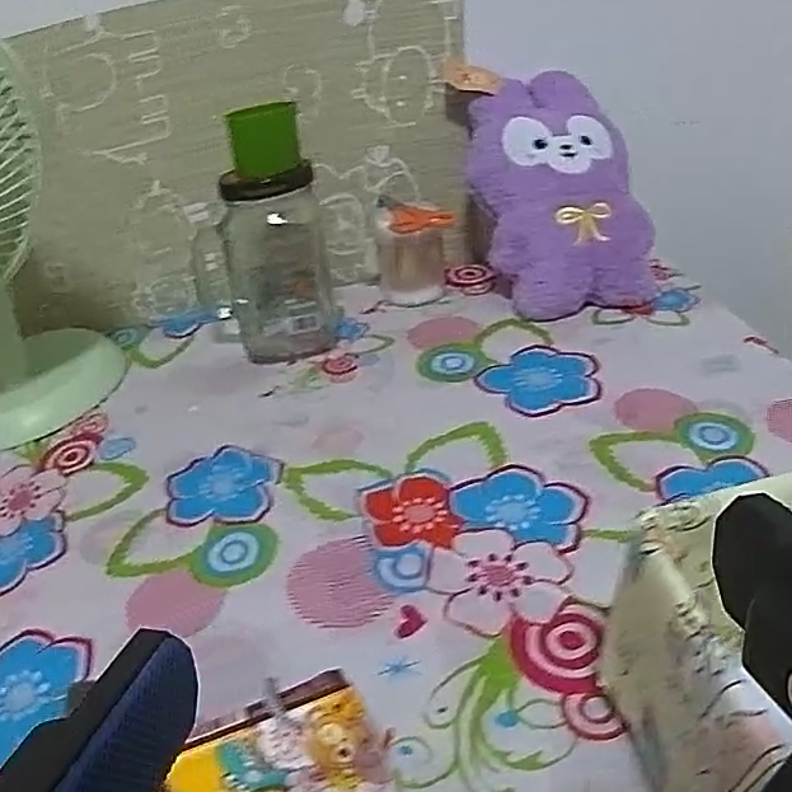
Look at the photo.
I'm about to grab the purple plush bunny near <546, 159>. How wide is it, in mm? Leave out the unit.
114

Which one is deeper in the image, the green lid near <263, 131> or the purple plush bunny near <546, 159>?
purple plush bunny

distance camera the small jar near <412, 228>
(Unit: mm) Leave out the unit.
584

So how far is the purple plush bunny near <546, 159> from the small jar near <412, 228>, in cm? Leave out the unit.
11.9

